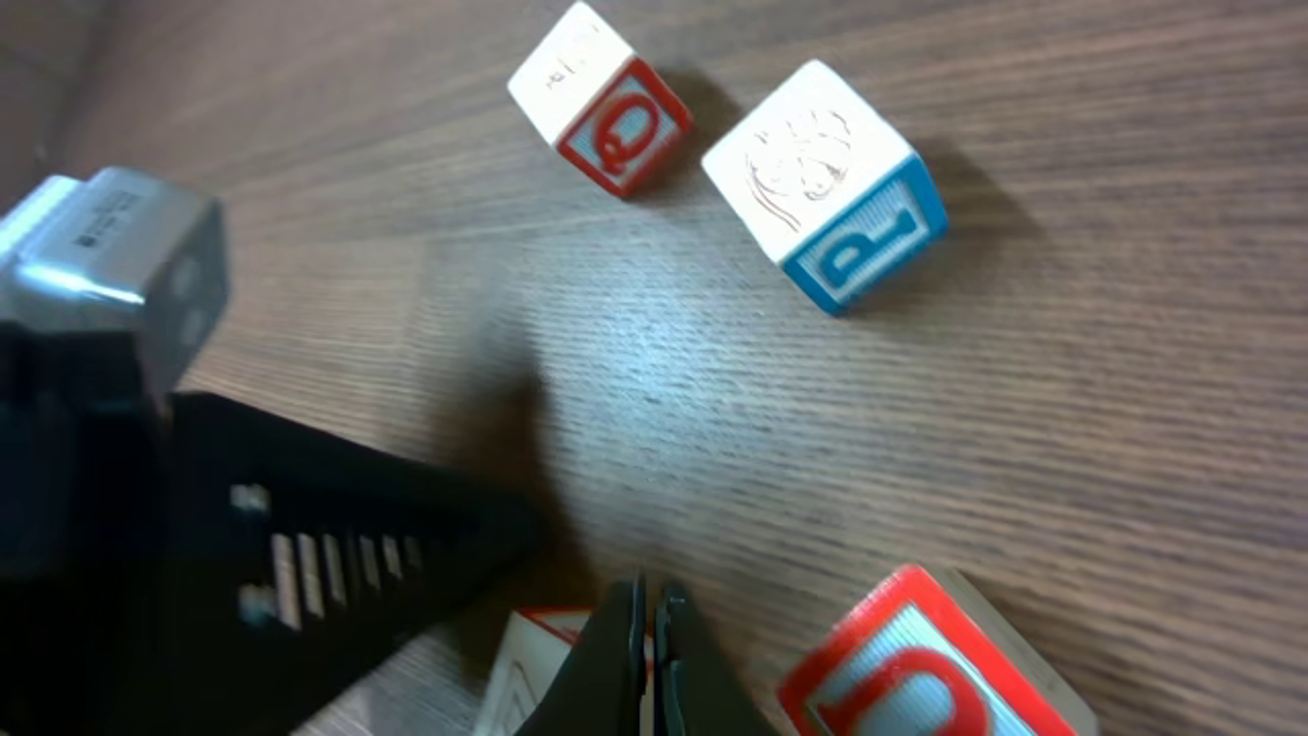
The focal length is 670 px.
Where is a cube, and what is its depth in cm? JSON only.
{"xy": [820, 174], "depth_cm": 11.6}
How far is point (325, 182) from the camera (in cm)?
28.0
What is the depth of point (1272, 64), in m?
0.11
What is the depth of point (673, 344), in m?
0.16
